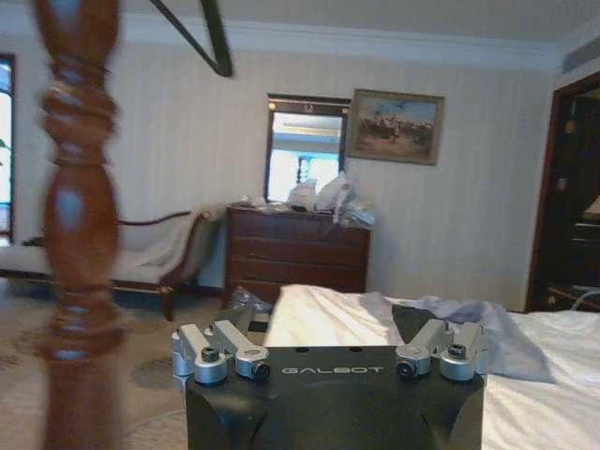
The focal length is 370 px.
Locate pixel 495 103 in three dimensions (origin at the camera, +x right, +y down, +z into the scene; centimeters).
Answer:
(173.2, -113.0, 329.3)

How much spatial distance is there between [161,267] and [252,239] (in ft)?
2.343

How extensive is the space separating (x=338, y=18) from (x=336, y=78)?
473mm

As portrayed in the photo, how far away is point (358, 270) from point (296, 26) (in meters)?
2.186

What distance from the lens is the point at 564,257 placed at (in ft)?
10.170

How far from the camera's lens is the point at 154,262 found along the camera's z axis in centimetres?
277.6

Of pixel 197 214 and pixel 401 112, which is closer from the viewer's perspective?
pixel 197 214

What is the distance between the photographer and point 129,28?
3.301 meters

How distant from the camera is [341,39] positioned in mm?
3274

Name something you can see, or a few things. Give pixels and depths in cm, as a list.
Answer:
- dark turned wooden post (80, 226): 38.3 cm

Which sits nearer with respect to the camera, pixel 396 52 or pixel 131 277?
pixel 131 277

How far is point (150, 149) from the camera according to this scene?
11.118 ft

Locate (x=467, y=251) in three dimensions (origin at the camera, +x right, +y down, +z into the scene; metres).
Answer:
(1.531, 0.206, 3.419)

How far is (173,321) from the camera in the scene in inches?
108.38

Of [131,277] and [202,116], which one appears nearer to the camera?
[131,277]

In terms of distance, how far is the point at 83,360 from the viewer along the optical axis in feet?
1.304

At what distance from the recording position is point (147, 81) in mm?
3337

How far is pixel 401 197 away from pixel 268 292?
58.54 inches
